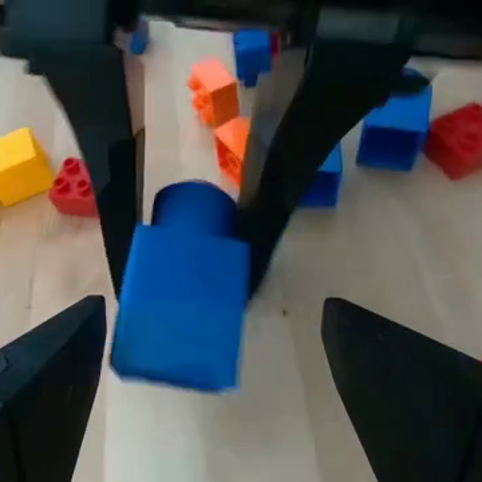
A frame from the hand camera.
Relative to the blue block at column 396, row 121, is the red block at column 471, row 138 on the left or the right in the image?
right
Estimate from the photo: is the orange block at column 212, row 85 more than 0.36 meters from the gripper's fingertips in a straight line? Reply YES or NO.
NO
